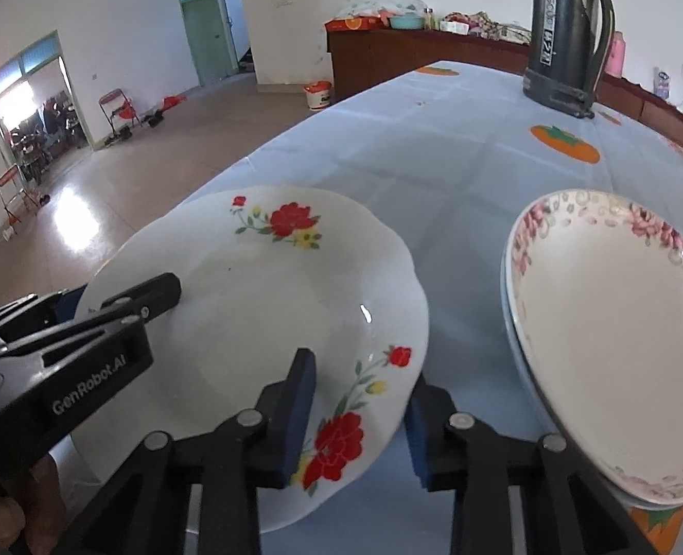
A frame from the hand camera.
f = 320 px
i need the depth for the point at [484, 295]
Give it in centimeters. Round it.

The point at [484, 295] sits about 15 centimeters away.

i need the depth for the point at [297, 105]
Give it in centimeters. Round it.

The point at [297, 105] sits about 285 centimeters away.

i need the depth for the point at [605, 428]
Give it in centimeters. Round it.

The point at [605, 428] sits about 9 centimeters away.

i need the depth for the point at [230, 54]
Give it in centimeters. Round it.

The point at [230, 54] sits about 458 centimeters away.

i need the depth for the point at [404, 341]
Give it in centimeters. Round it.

The point at [404, 341] sits about 11 centimeters away.

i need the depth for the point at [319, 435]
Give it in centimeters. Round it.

The point at [319, 435] sits about 10 centimeters away.

